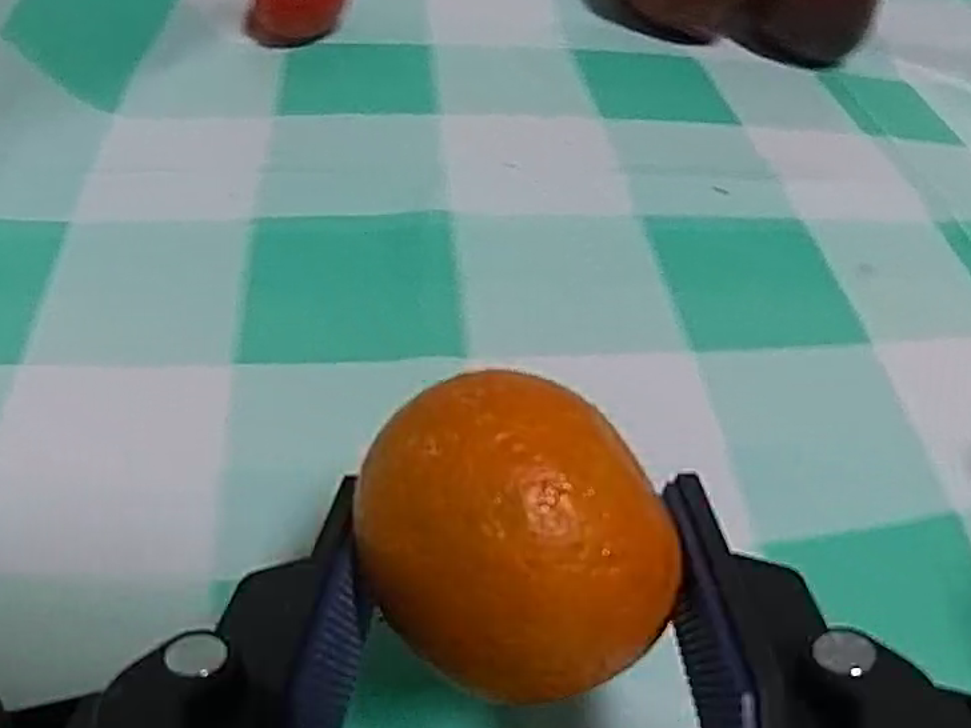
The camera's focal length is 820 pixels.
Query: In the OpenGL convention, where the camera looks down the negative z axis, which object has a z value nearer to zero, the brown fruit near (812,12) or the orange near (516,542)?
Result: the orange
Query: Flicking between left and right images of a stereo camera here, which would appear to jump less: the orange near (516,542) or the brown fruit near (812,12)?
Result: the brown fruit
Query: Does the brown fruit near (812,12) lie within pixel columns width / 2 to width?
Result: yes
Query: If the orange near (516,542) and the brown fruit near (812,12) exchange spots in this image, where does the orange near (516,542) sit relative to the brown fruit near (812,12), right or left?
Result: right
